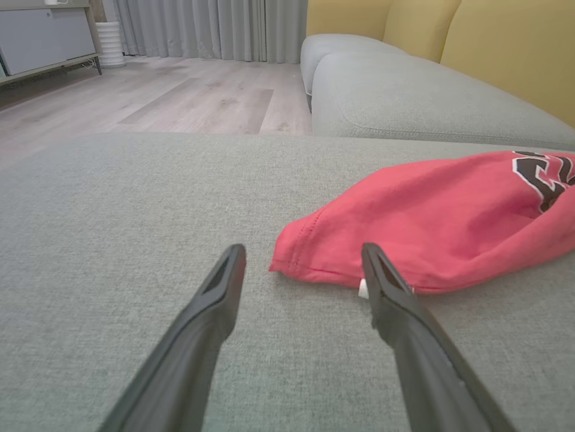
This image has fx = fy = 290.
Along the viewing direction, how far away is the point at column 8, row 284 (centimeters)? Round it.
~18 centimeters
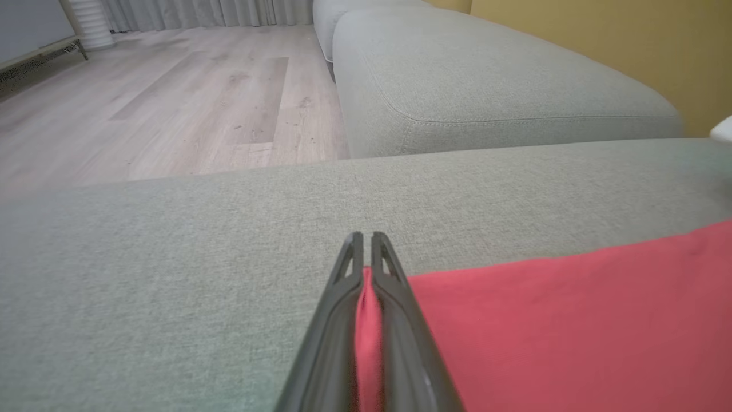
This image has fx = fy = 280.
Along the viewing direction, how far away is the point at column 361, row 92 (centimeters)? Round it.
~56 centimeters
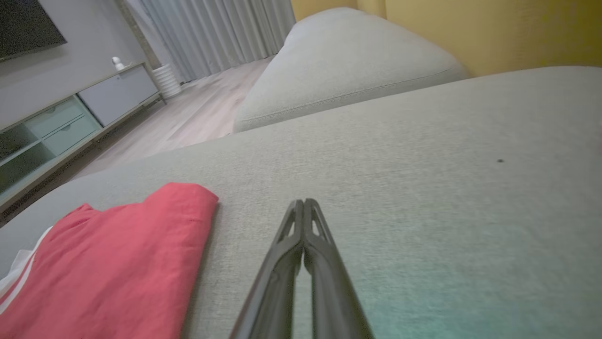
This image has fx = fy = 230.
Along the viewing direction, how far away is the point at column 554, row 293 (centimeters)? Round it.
~11 centimeters
